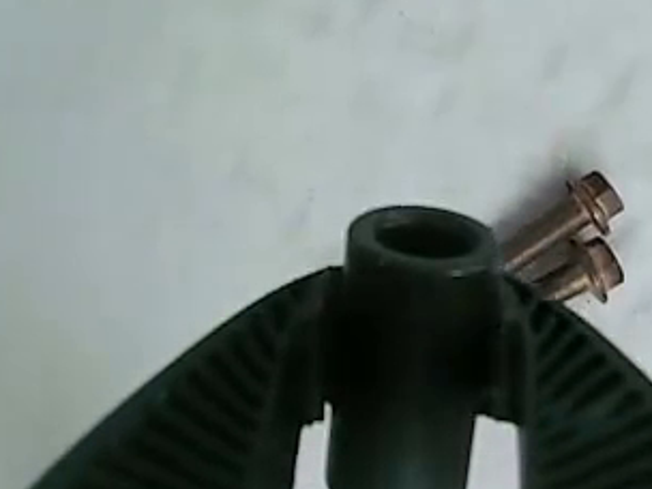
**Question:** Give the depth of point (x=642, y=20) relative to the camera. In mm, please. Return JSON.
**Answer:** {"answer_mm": 268}

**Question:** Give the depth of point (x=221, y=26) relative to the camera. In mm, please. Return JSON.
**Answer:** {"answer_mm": 266}

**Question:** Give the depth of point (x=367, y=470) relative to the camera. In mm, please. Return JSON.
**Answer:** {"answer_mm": 130}

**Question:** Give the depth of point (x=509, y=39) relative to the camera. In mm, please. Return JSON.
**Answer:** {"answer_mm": 268}

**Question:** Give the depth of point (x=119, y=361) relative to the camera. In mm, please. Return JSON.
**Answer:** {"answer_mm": 281}

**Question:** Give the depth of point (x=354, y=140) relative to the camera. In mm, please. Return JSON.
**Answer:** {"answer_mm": 272}

